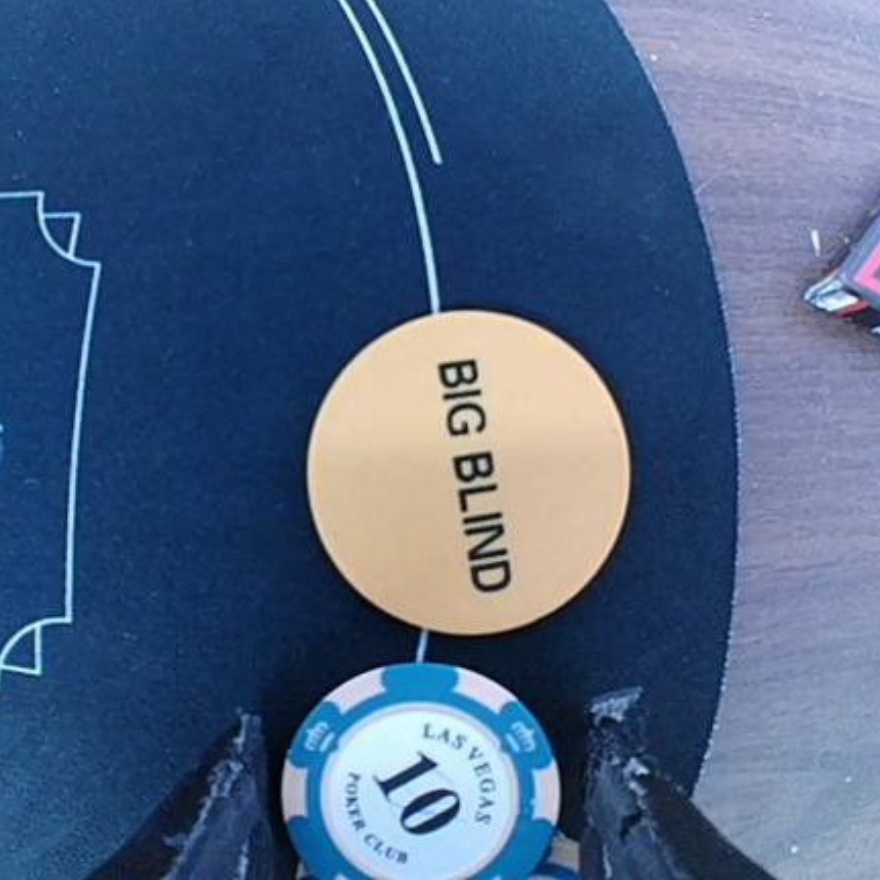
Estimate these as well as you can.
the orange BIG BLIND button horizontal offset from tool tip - Right by 0.6cm.
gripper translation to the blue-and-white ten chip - Left by 0.1cm, then up by 0.6cm, then back by 0.3cm.
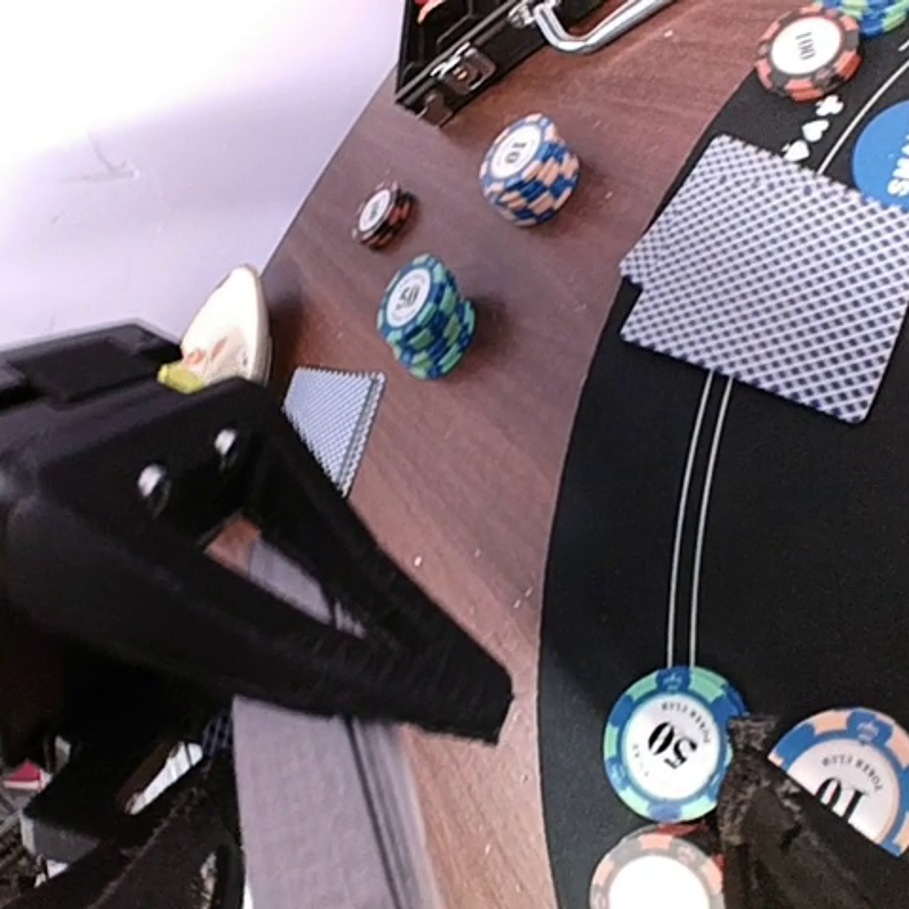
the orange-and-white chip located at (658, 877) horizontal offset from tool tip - Right by 4.4cm.
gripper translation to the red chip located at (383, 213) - Left by 5.0cm, then up by 7.1cm, then forward by 29.9cm.
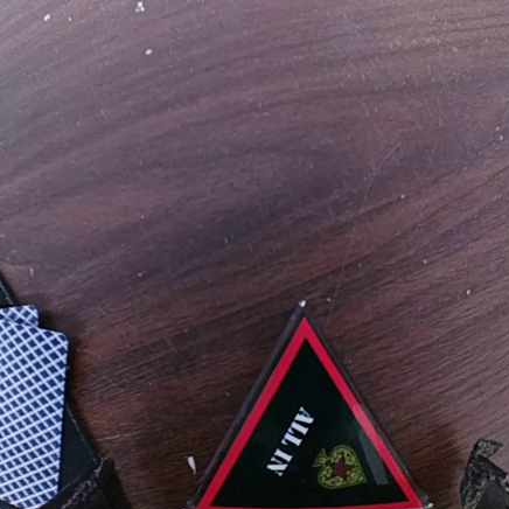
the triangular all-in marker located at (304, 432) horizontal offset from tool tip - Right by 0.3cm.
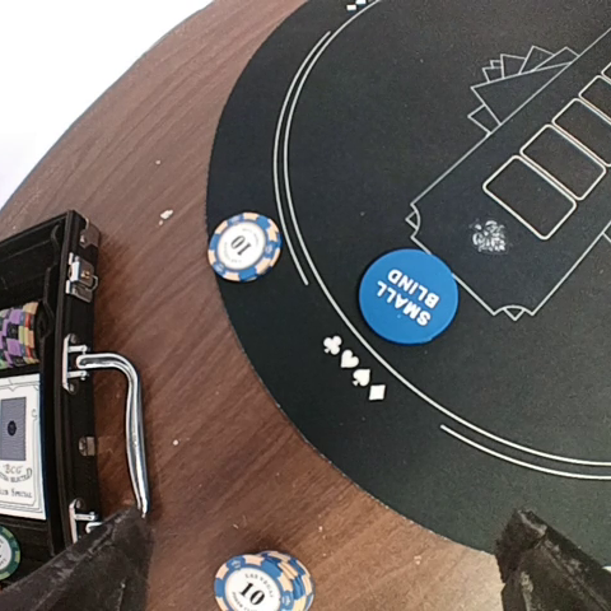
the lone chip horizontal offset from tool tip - Left by 4.3cm.
